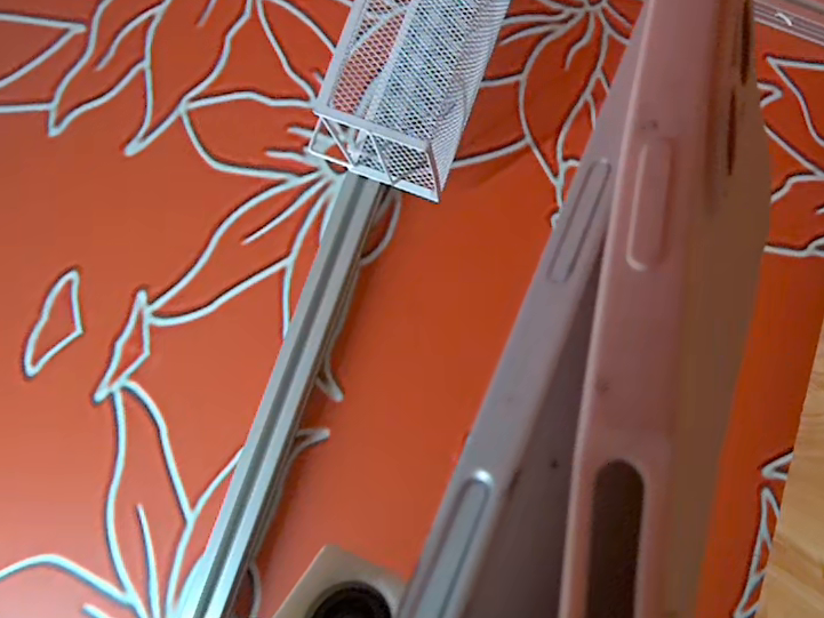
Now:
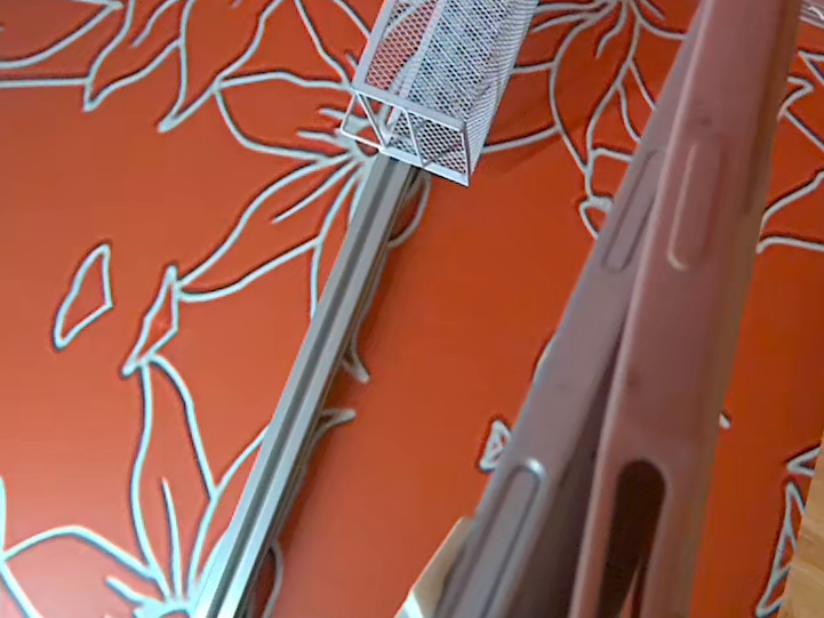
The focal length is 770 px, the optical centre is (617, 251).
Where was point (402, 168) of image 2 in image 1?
[372, 186]
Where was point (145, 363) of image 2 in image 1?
[118, 389]
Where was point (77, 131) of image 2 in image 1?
[42, 157]
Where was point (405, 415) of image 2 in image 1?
[380, 432]
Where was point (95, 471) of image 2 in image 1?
[69, 499]
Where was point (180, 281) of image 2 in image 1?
[150, 305]
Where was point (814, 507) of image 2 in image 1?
[787, 513]
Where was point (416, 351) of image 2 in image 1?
[390, 368]
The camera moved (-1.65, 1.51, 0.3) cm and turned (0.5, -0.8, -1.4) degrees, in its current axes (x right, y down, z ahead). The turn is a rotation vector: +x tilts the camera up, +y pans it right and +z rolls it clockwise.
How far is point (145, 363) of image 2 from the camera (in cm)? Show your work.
Match in image 1: (118, 389)
Lens distortion: small, but non-square pixels can throw off triangulation
Estimated depth ~ 63.8 cm
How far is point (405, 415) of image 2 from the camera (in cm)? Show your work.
Match in image 1: (380, 432)
Lens distortion: small, but non-square pixels can throw off triangulation
Estimated depth ~ 66.0 cm
